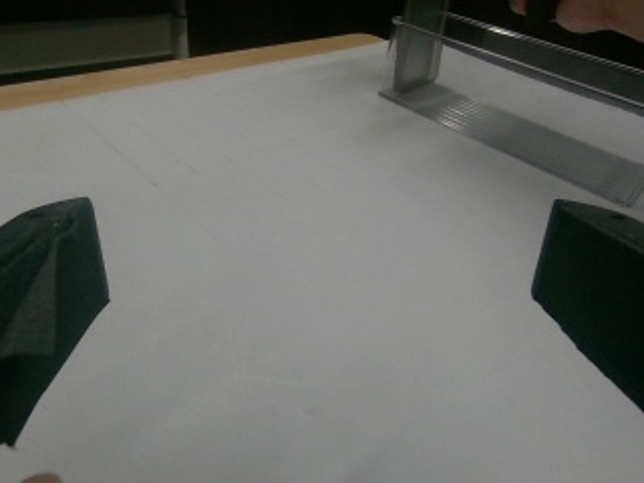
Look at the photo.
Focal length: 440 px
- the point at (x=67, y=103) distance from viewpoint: 14.0in
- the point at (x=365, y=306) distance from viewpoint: 9.0in
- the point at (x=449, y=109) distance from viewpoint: 17.9in
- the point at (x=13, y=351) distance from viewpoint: 2.3in
